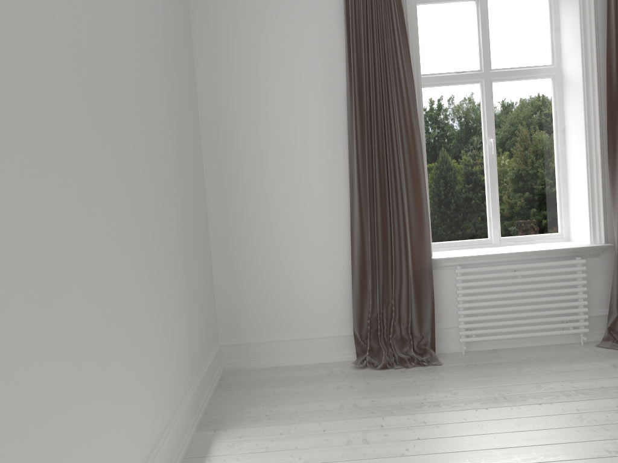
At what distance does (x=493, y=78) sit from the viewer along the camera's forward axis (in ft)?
13.0

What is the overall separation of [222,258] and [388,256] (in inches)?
44.6

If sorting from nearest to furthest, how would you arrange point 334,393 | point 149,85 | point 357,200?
point 149,85
point 334,393
point 357,200

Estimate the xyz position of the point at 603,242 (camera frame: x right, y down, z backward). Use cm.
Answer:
(205, 7, -372)

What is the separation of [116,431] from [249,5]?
2879 millimetres

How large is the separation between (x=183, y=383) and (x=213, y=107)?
6.19 feet

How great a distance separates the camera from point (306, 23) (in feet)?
11.9

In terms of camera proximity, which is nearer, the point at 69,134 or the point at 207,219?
the point at 69,134

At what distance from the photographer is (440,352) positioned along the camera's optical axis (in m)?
3.74

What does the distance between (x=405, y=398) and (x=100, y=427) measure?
1817 millimetres

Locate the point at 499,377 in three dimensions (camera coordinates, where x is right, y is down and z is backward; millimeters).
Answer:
(1131, 869, -3179)

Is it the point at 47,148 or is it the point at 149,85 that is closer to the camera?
the point at 47,148

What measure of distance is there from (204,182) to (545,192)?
99.9 inches

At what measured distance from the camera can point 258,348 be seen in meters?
3.74

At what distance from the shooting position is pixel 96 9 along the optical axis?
6.07 ft

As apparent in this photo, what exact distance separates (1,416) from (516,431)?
2163 mm

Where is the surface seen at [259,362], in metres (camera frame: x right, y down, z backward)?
(-0.34, 0.92, -3.73)

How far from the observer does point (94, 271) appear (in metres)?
1.66

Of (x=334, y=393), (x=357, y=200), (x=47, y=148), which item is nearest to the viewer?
(x=47, y=148)

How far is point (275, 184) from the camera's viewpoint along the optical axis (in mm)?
3677

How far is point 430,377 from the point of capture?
3.27m

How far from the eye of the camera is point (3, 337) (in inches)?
45.1
